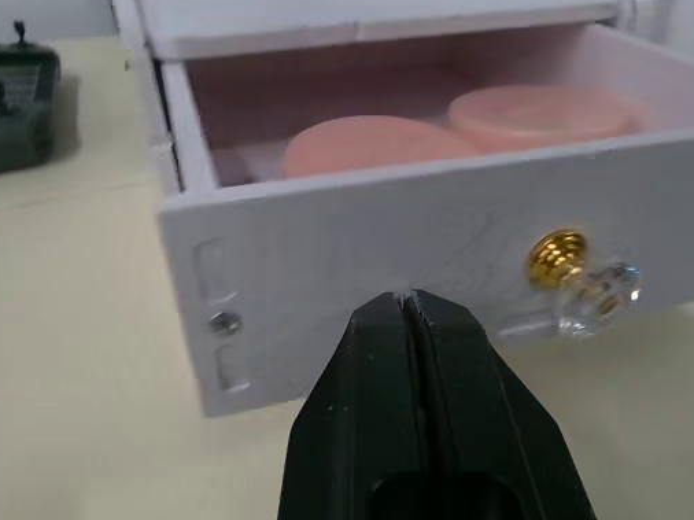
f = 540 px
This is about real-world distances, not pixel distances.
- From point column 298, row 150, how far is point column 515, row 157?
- 6.3 centimeters
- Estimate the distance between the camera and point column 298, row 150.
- 14.1 centimeters
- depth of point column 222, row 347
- 9.7 centimeters
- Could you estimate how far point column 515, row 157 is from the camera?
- 9.4 centimeters
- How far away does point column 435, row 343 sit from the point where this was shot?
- 7.7 centimeters
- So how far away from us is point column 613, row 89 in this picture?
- 16.5 centimeters
